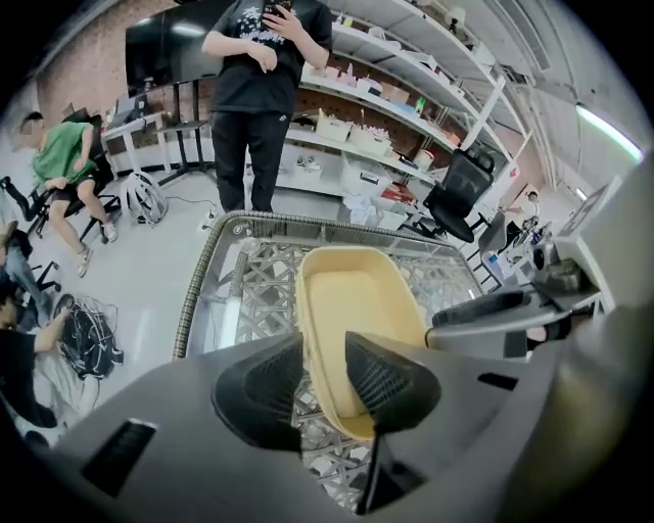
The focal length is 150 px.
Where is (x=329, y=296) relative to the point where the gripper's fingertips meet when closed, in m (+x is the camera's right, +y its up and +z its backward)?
(-0.003, 0.015, -0.040)

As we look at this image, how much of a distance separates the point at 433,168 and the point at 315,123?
1583mm

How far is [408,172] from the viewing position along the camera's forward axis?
1.244m

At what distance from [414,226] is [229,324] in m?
2.002

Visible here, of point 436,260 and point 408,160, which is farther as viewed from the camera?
point 408,160

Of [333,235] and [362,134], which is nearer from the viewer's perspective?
[333,235]

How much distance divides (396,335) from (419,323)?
27 millimetres

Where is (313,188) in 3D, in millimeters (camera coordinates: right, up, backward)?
(-106, 636, -1325)

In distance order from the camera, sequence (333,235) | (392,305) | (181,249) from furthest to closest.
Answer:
(181,249), (333,235), (392,305)

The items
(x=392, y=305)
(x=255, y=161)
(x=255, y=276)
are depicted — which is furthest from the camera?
(x=255, y=161)

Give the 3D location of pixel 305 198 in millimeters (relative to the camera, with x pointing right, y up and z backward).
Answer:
(-192, 576, -1423)

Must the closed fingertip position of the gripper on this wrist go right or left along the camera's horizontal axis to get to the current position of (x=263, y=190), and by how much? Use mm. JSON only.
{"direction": "left", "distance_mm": 367}

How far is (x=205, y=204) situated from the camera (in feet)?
3.517

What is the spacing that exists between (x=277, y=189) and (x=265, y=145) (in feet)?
2.752

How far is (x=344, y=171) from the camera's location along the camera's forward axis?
1203mm

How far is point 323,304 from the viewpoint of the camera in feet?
0.477

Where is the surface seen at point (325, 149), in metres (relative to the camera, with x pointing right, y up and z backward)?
(0.006, 1.237, -1.537)

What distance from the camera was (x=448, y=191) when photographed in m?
1.169

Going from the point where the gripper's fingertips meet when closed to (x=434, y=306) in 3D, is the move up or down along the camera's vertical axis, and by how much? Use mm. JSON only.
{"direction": "down", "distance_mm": 40}

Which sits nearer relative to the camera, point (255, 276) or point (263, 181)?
point (255, 276)

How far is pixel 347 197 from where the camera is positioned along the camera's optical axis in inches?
45.19

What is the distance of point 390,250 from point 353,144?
119.4 centimetres

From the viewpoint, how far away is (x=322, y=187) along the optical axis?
1.324 metres

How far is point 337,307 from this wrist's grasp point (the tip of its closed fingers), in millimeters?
37

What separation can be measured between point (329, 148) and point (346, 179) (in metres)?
0.659

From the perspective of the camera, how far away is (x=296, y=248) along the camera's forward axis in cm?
25.1

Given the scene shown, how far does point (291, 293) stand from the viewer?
0.672 ft
